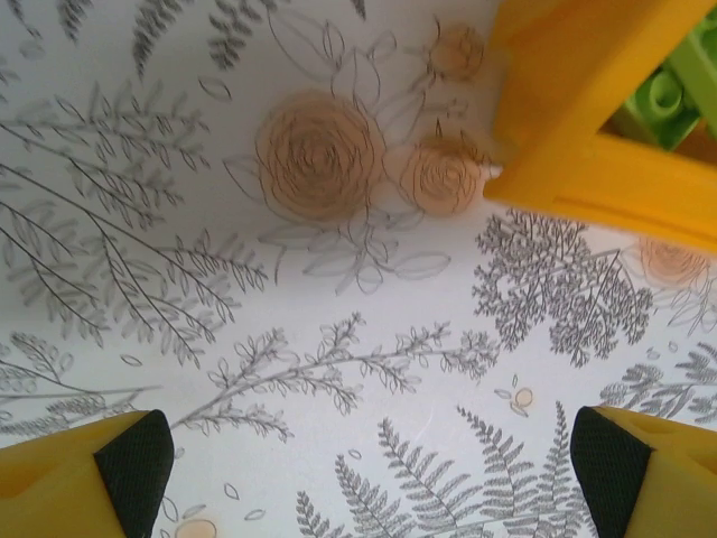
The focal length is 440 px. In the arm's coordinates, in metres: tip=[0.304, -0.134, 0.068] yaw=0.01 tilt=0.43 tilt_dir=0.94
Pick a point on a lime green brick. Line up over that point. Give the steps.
Lime green brick: at (672, 95)
Spot straight below the gripper: (325, 356)
Error right in the picture ≈ 0.115 m
Error up in the picture ≈ 0.084 m
Picture right, in the arm's axes = (cos(yaw), sin(yaw)) = (cos(0.01), sin(0.01)) = (1.000, 0.010)
Picture up, in the arm's axes = (-sin(yaw), cos(yaw)) = (-0.010, 1.000)
Move = error right × picture right + error up × picture up = 0.115 × (1.000, 0.010) + 0.084 × (-0.010, 1.000) = (0.114, 0.085) m
Target = tip + move = (0.304, -0.134) + (0.114, 0.085) = (0.418, -0.049) m
Distance to move = √(0.114² + 0.085²) = 0.142 m
Lined up before the move (within 0.02 m)? 0.142 ≥ 0.02, so no
